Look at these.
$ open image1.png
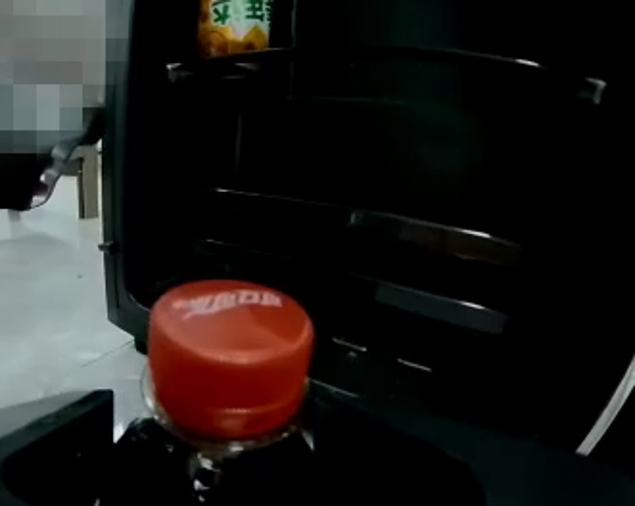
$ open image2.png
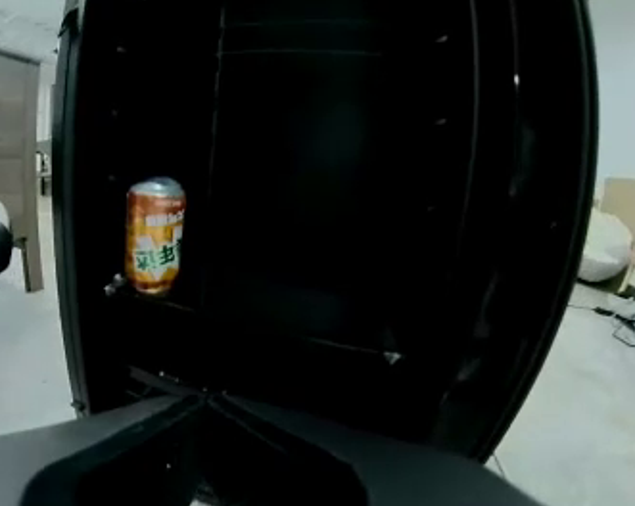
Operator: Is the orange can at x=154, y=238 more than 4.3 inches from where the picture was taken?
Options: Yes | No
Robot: Yes
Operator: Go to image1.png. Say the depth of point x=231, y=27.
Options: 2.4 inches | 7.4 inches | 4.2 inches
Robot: 7.4 inches
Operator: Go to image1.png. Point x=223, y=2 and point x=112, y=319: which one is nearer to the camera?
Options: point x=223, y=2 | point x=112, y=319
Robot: point x=223, y=2
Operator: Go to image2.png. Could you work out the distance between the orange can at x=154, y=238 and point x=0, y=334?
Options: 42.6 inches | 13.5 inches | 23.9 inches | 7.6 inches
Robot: 23.9 inches
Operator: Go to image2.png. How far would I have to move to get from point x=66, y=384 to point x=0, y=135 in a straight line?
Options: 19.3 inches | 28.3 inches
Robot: 28.3 inches
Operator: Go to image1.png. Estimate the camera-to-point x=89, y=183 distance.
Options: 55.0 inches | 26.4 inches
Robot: 26.4 inches
